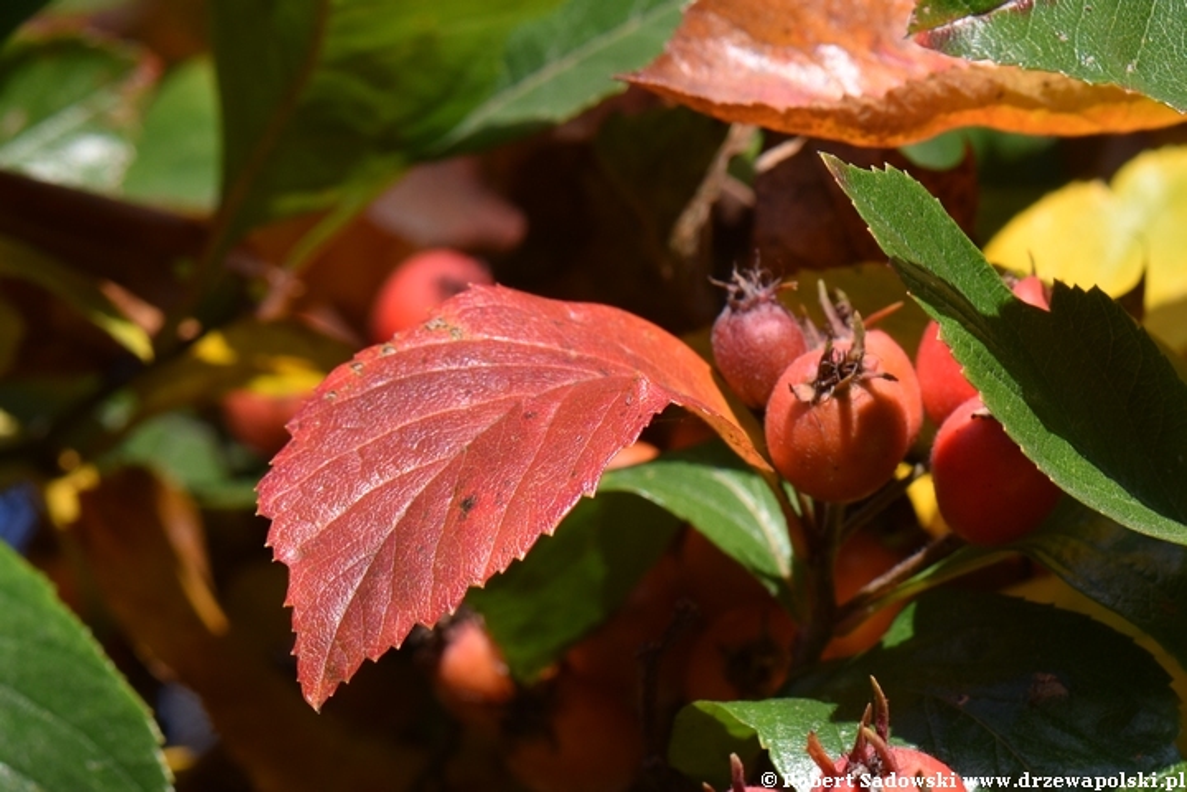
1. i need the depth for the cluster of berries at pixel (x=874, y=410)
15.4 cm
2. i need the depth for the hawthorn fruit at pixel (x=844, y=418)
15.3 cm
3. i need the depth for the surface at (x=241, y=216)
24.0 cm
4. i need the depth for the stem at pixel (x=904, y=581)
17.0 cm
5. i need the depth for the red autumn leaf at pixel (x=457, y=461)
15.1 cm
6. i need the depth for the surface at (x=623, y=15)
22.7 cm
